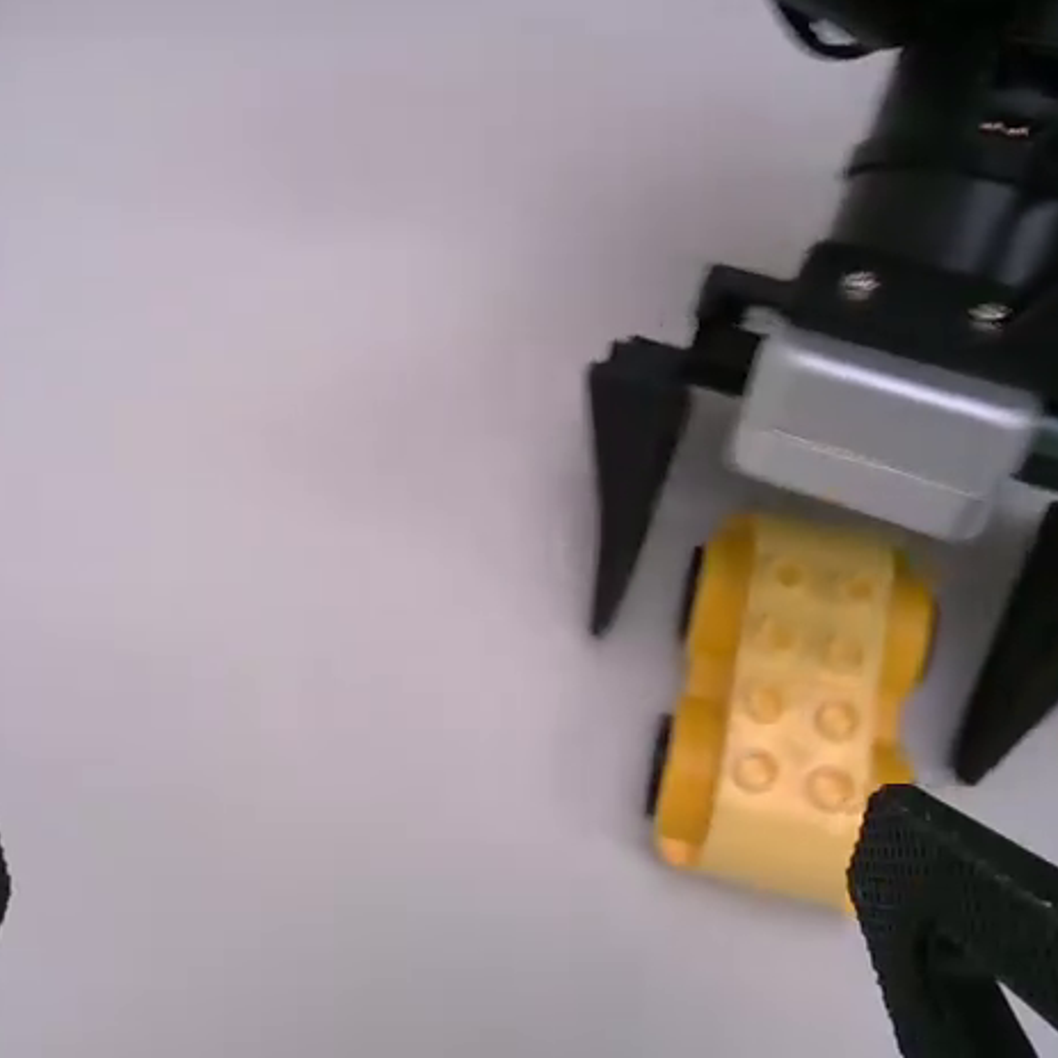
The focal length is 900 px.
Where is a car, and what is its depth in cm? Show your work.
Pixel: (796, 702)
Opposite edges: (764, 892), (834, 527)
Size in the image = √((834 − 764)² + (892 − 527)²) = 372 px
Actual size ≈ 9.1 cm
Distance = focal length × actual size ÷ size in the image = 900 × 9.1 ÷ 372 = 22.0 cm
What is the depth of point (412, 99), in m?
0.357
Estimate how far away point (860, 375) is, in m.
0.152
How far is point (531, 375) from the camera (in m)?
0.299
